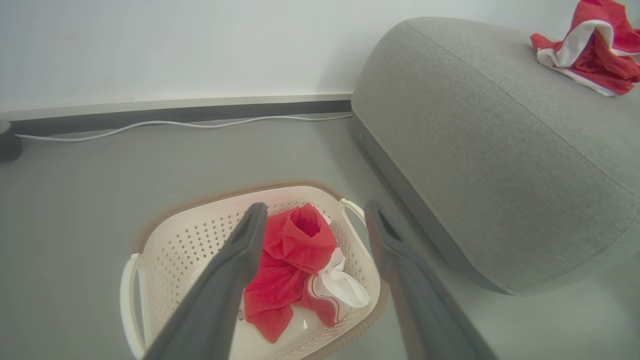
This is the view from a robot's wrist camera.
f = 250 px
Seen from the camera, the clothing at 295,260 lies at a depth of 37.9 centimetres.
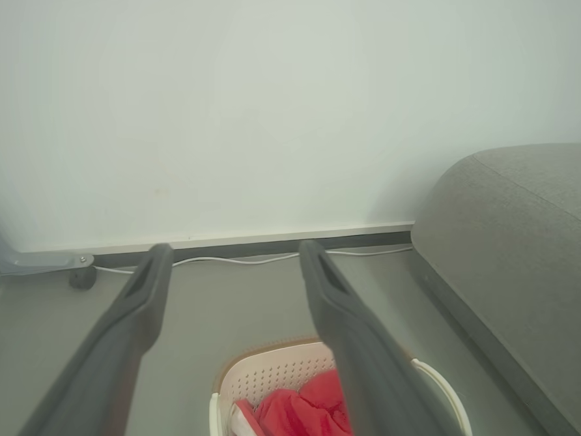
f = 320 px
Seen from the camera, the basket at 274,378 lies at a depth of 49.1 centimetres.
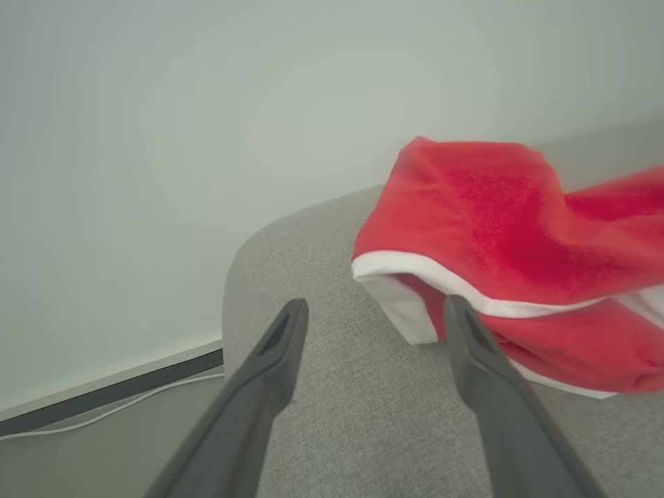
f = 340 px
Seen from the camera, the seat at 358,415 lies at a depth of 16.6 centimetres.
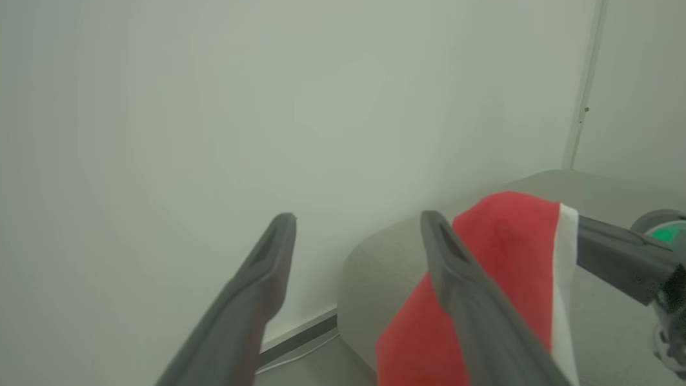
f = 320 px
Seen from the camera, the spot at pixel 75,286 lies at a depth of 51.2 centimetres.
